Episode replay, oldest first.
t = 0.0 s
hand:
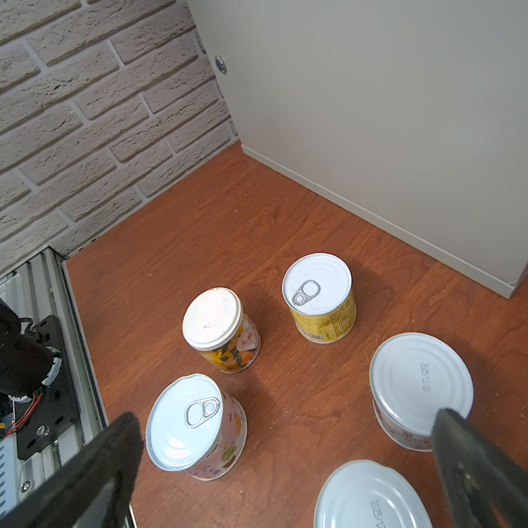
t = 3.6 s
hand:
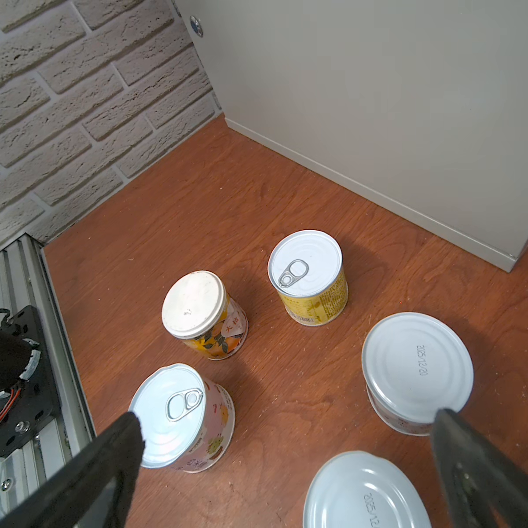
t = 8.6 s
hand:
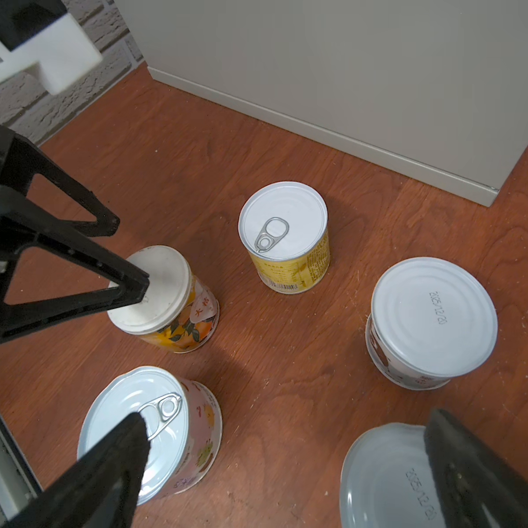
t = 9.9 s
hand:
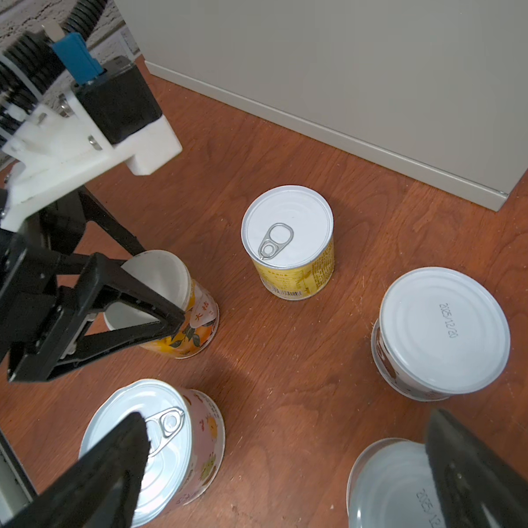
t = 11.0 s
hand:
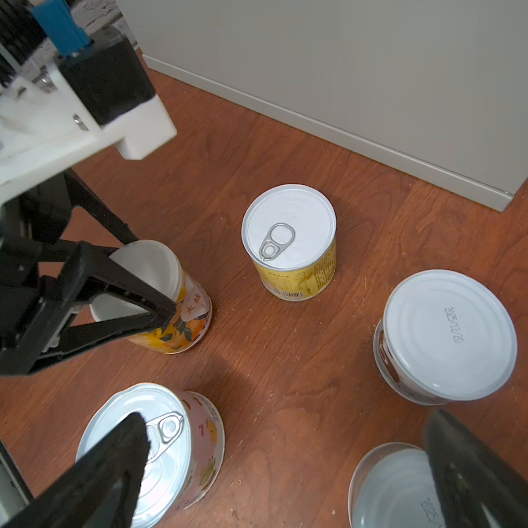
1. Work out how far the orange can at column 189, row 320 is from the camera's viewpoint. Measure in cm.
23.5 cm
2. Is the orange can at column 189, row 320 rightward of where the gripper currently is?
nope
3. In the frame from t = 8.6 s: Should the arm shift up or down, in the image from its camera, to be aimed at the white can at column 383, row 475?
down
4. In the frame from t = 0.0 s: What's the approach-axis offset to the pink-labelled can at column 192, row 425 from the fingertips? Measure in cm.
11.1 cm
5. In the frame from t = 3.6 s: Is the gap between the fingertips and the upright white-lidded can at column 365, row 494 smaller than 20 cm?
yep
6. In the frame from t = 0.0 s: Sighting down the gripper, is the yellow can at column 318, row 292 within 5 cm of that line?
nope
